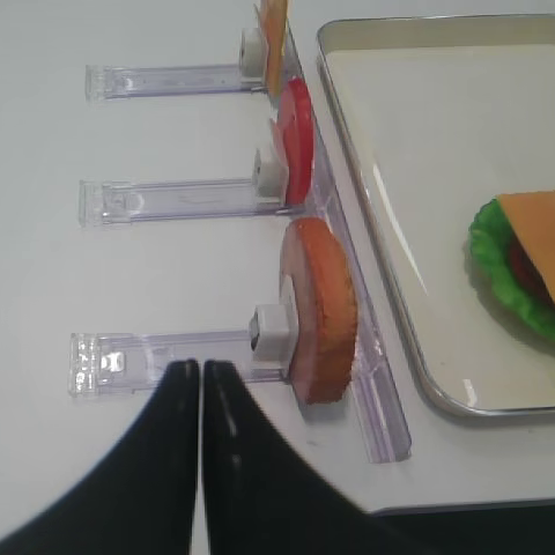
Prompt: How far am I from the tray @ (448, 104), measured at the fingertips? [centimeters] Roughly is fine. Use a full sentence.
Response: From the end effector fingertips to the tray @ (448, 104) it is 43 centimeters.

